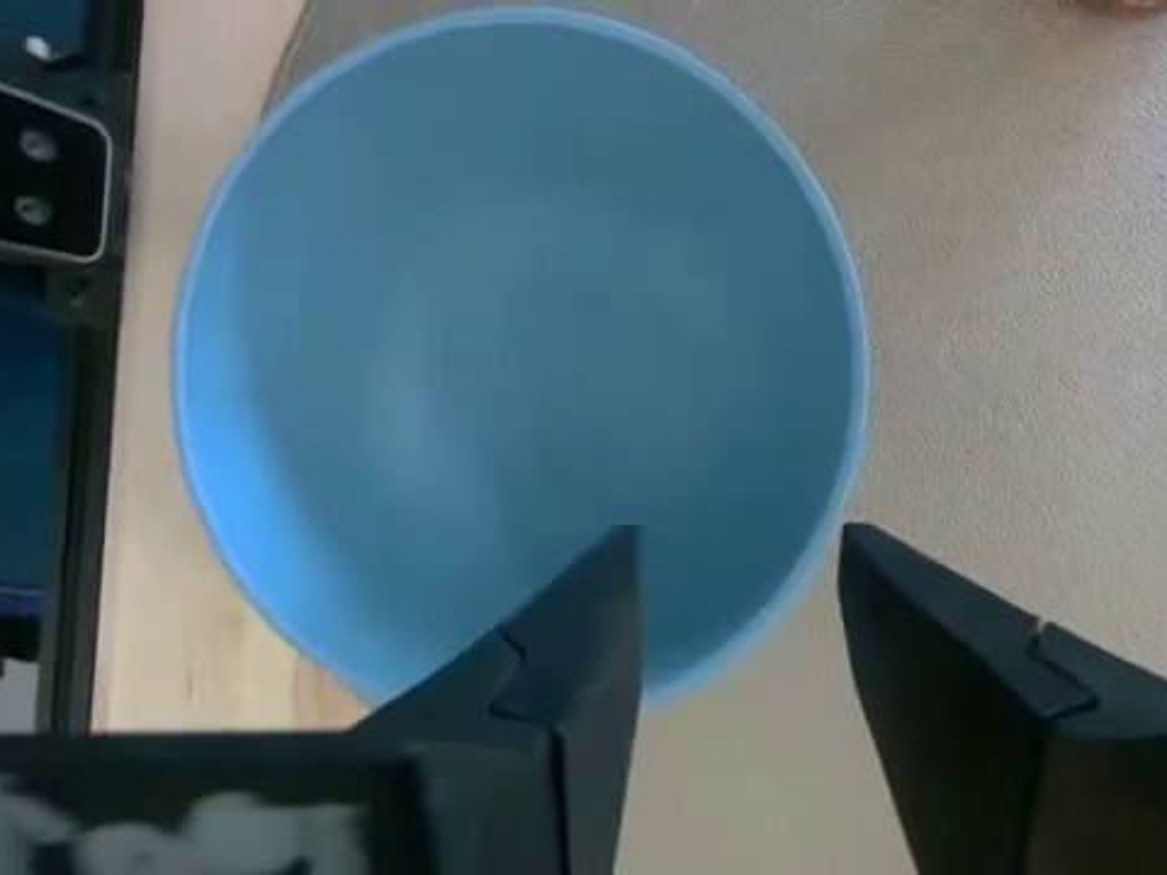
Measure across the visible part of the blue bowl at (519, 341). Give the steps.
Real size ≈ 14.7 cm
Edges: (173, 357), (866, 357)
Size in the image = 866 - 173 = 693 px
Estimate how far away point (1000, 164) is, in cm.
21.7
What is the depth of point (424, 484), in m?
0.21
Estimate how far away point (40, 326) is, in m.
0.25
